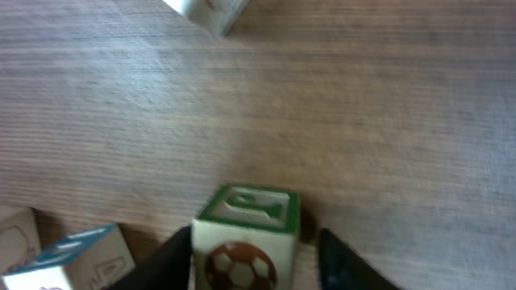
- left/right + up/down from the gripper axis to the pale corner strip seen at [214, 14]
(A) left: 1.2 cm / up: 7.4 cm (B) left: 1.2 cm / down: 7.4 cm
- A
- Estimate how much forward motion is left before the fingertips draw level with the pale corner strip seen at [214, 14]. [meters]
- 0.010 m
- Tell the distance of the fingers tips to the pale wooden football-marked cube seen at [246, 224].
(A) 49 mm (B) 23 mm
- B
